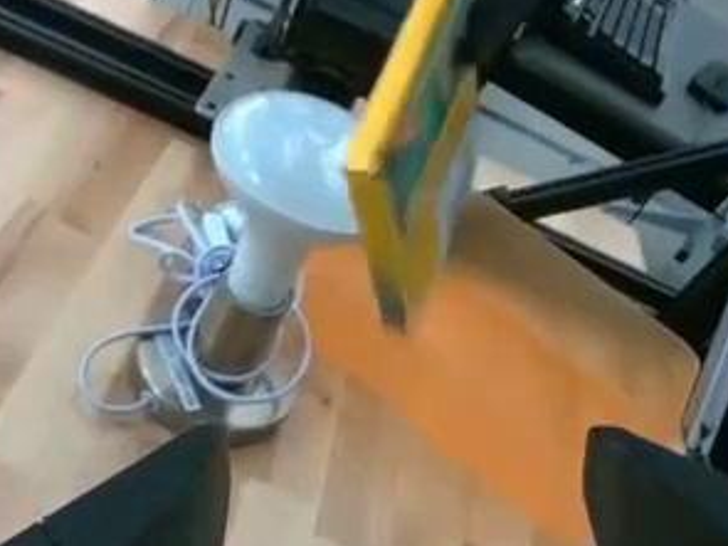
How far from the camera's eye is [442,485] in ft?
1.578

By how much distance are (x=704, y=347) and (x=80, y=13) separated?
0.575 meters

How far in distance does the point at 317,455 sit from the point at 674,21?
88.9 cm

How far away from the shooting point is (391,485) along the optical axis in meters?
0.464

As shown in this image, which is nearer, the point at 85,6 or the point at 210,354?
the point at 210,354

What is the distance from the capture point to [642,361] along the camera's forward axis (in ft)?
1.983

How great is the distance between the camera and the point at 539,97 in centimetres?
88.7

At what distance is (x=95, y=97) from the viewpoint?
1.989ft

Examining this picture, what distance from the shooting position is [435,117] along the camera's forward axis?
21.8cm

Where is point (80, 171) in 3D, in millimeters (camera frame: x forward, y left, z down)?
(541, 193, -68)

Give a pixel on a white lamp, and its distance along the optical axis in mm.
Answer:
(257, 186), 342 mm

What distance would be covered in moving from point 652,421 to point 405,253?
418mm

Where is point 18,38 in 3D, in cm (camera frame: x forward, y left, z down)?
(59.8, 26.0, -17.6)

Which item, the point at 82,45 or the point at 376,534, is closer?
the point at 376,534

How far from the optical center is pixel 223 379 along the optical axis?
428 millimetres

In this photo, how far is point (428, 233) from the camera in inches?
9.54

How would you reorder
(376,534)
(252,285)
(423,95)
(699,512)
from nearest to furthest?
(699,512)
(423,95)
(252,285)
(376,534)

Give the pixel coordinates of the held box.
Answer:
(418,112)

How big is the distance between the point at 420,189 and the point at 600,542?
0.135 m
